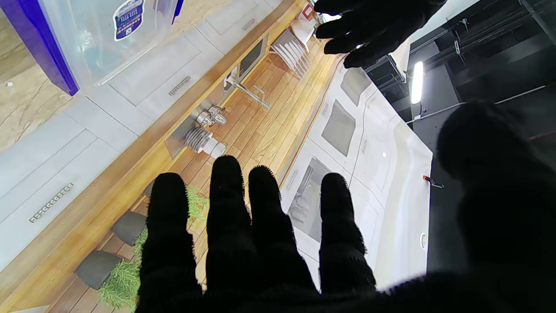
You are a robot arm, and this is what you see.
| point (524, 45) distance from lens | 300 cm |
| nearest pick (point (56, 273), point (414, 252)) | point (56, 273) |
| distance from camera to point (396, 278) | 79 cm |
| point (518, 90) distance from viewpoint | 283 cm |
